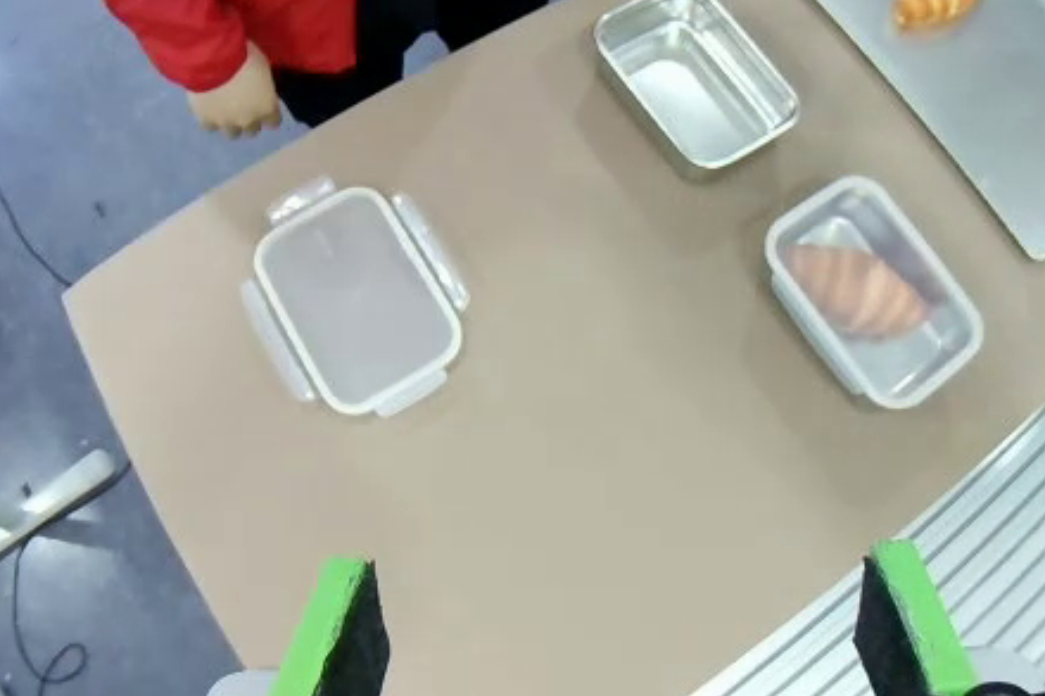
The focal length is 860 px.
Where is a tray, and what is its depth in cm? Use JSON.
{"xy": [1031, 105], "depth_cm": 84.7}
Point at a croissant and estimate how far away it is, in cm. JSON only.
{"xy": [856, 290], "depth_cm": 71.9}
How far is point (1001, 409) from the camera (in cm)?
74.4
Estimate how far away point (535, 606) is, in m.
0.656
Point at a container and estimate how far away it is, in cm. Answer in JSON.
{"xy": [851, 214], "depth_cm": 75.6}
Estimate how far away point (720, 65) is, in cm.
79.6
